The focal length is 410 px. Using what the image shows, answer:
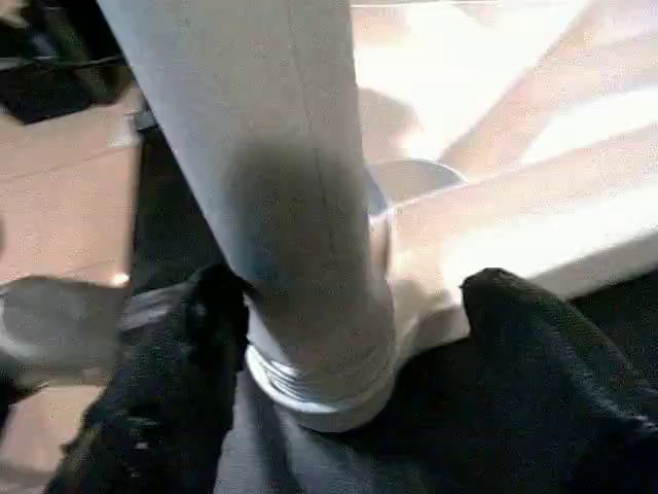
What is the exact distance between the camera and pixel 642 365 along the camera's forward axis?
0.512ft

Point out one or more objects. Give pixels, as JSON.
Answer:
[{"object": "threaded collar", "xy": [324, 385]}]

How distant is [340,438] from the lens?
0.150 meters

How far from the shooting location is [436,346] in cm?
16.8
